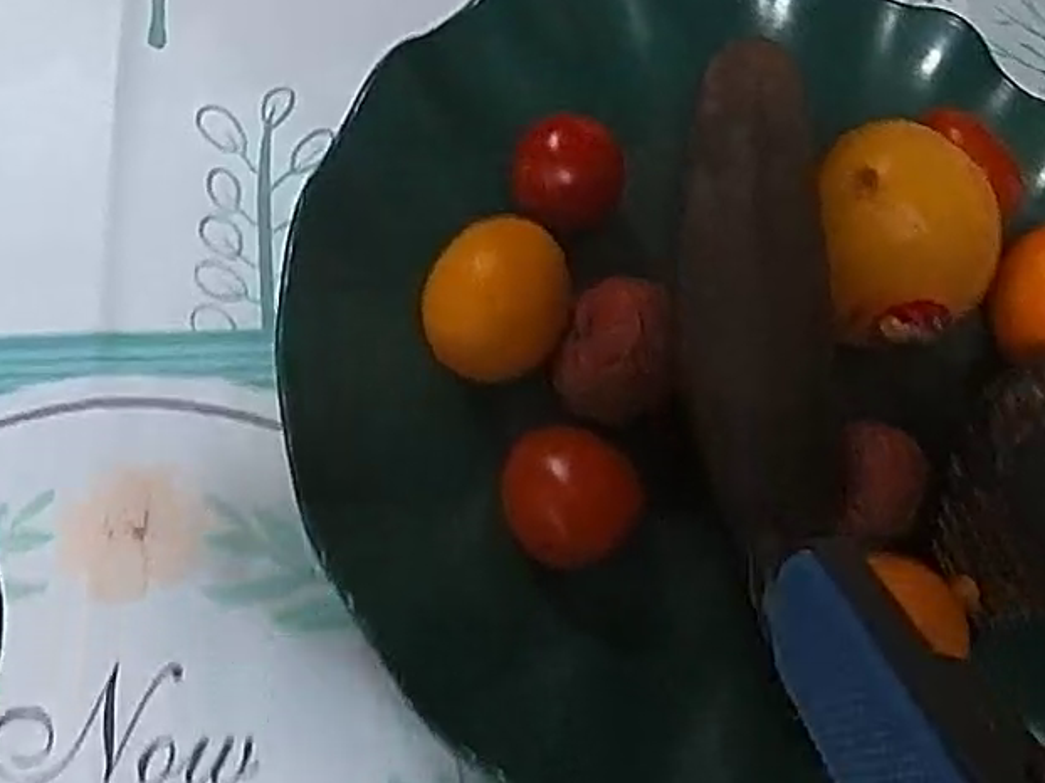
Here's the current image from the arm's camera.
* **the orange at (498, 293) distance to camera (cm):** 22
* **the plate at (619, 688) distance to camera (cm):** 20
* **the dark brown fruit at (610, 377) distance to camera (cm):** 21
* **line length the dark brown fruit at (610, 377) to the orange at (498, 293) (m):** 0.03
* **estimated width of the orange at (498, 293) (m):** 0.03
